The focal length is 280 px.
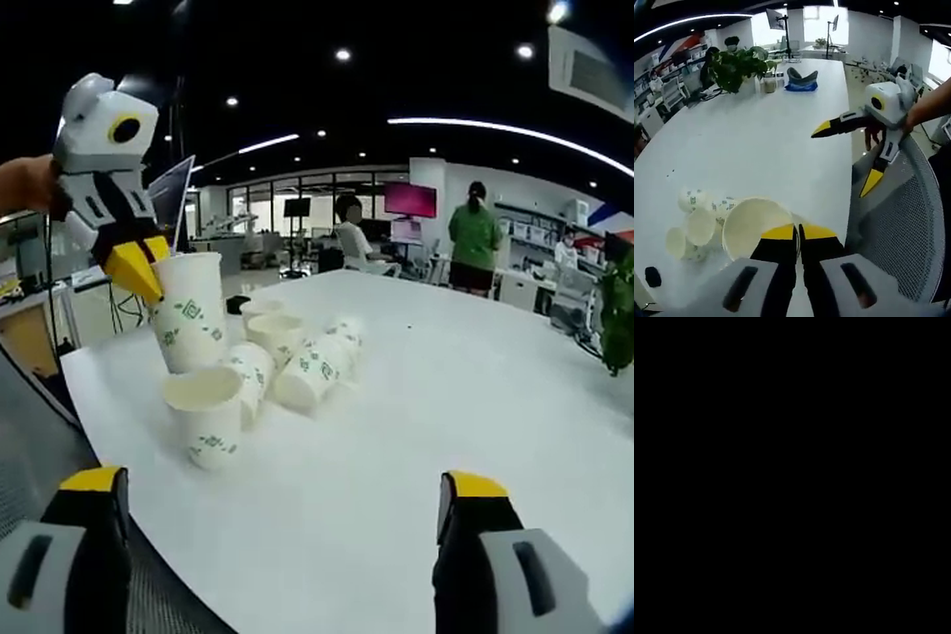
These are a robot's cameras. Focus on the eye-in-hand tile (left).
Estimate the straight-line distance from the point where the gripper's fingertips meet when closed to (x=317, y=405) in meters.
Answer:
0.171

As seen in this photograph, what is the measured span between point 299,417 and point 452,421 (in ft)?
0.562

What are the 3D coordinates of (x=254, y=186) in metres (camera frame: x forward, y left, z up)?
(4.480, 1.056, 2.328)

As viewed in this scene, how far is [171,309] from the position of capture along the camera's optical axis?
165 millimetres

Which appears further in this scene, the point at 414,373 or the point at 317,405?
the point at 414,373

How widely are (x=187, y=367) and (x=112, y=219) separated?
4.83 inches

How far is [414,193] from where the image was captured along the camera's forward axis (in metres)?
3.407

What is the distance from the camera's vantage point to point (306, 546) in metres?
0.148

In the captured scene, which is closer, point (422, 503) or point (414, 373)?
point (422, 503)

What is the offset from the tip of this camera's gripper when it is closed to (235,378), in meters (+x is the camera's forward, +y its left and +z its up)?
(0.080, 0.058, 0.012)

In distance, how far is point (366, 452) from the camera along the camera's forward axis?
0.235 metres

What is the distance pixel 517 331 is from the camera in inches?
19.12

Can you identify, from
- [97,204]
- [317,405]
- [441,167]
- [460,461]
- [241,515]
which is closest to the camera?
[97,204]

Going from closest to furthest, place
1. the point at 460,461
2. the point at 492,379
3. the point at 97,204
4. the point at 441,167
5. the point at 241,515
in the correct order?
the point at 97,204
the point at 241,515
the point at 460,461
the point at 492,379
the point at 441,167

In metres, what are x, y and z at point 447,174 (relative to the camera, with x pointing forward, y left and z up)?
(3.623, -2.097, 2.211)

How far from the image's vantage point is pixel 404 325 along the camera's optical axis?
1.606ft

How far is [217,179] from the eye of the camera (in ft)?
14.497

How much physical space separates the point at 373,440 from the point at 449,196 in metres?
4.485

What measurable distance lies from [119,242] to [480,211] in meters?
2.133

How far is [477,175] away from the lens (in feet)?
11.209

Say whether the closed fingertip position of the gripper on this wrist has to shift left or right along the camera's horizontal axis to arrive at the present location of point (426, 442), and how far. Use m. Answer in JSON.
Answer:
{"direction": "right", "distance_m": 0.116}

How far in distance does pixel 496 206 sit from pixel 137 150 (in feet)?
15.120

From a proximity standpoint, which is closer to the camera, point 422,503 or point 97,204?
point 97,204

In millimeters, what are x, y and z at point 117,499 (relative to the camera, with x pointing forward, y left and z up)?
(58, 63, -60)

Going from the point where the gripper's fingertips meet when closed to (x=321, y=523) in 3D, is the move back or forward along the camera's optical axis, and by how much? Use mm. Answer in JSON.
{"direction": "forward", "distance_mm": 41}

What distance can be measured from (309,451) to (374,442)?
0.207ft

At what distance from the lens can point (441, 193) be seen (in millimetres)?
3690
